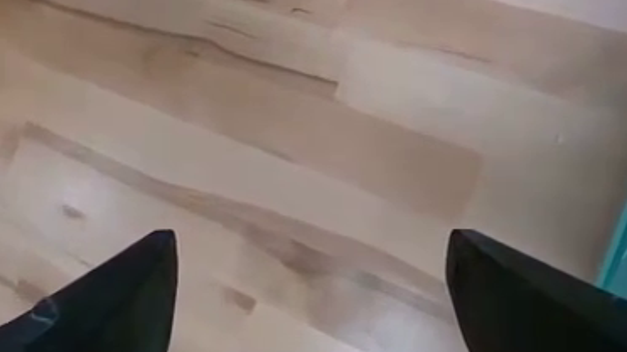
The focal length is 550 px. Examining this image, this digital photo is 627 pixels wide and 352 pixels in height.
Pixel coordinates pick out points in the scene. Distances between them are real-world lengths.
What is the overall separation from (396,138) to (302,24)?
0.098 meters

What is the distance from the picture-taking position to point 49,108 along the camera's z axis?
40.2 centimetres

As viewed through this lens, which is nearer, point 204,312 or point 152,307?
point 152,307

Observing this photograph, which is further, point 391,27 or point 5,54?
point 5,54

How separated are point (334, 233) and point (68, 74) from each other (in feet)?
0.772

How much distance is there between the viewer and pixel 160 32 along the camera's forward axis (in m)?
0.383

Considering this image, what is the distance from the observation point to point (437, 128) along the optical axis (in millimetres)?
328

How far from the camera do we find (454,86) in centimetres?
32.8

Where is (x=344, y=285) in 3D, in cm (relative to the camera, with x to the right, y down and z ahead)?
(1.8, 6.5, 33.3)

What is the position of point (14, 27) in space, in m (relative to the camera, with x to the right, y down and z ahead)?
(-0.239, -0.119, 0.418)

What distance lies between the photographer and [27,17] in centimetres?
41.6

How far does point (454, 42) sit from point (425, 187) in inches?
3.45

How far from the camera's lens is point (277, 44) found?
359mm

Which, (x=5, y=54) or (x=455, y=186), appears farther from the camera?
(x=5, y=54)

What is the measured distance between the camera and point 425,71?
33.3 centimetres

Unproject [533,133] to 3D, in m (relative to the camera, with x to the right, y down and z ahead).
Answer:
(0.122, -0.024, 0.315)

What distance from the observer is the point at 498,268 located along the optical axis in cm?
9.0

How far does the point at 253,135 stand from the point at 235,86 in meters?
0.037

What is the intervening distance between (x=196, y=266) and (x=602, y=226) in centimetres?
23.9

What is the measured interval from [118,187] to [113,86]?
0.244ft

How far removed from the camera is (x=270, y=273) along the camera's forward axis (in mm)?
345

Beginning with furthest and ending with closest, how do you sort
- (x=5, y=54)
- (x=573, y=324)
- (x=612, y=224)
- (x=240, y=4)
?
(x=5, y=54)
(x=240, y=4)
(x=612, y=224)
(x=573, y=324)

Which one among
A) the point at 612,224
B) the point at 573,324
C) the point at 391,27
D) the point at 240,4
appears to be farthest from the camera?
the point at 240,4
